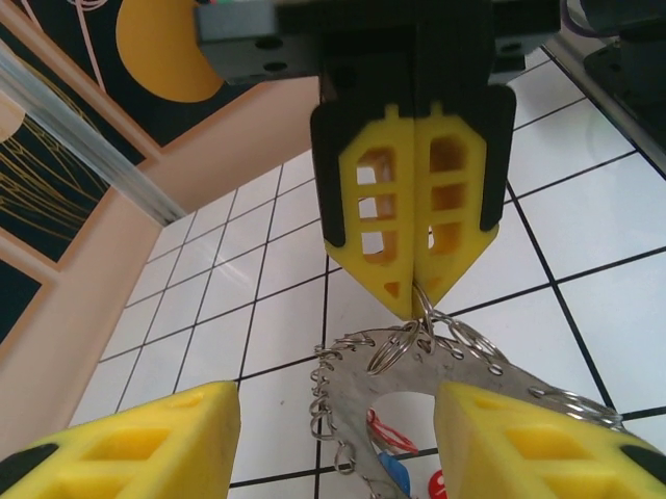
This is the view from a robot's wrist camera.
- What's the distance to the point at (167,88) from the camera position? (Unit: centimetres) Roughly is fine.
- 70 cm, roughly.
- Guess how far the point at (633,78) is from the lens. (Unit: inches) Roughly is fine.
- Approximately 13 in.
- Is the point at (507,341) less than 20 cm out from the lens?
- No.
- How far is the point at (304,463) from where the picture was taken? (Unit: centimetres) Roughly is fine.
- Roughly 32 cm from the viewpoint.
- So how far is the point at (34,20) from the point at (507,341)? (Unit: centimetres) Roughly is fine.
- 80 cm
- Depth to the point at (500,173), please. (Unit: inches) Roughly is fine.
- Its depth is about 4 in.
